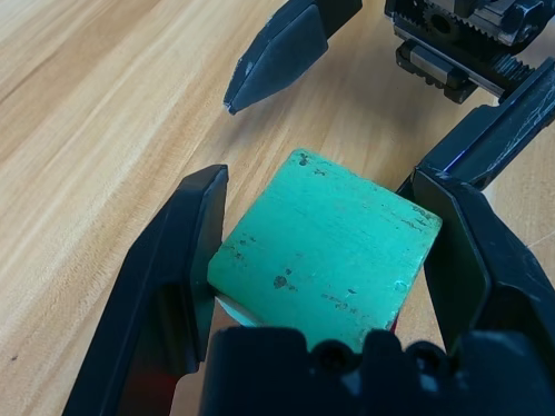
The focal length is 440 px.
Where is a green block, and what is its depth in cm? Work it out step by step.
Location: (325, 248)
Edge pixels: (241, 219), (403, 301)
Size in pixels = √((403 − 241)² + (301 − 219)²) = 182 px
Actual size ≈ 3.9 cm
Distance = focal length × actual size / size in pixels = 440 × 3.9 / 182 = 9.4 cm
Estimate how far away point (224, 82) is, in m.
0.25
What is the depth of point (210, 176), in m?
0.11
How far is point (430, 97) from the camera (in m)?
0.25
